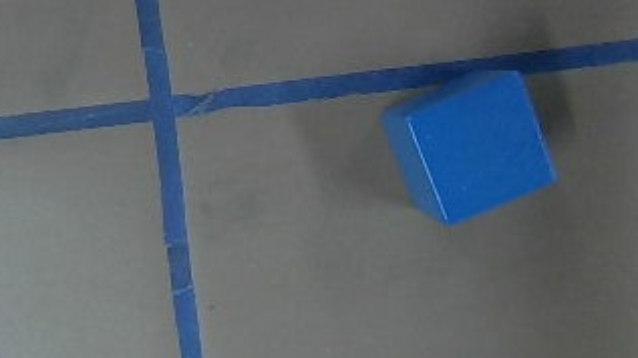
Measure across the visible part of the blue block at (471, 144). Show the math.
Real size ≈ 5.8 cm
Endpoints: (404, 172), (537, 119)
Apparent size = √((537 - 404)² + (172 - 119)²) = 143 px
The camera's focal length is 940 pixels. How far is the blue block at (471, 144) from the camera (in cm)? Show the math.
Depth = focal length × real size / apparent size = 940 × 5.8 / 143 = 38.1 cm
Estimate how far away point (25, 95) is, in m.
0.42
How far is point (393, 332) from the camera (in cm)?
44.4
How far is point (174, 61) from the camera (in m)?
0.42
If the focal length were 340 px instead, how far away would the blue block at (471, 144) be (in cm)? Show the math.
Depth = focal length × real size / apparent size = 340 × 5.8 / 143 = 13.8 cm
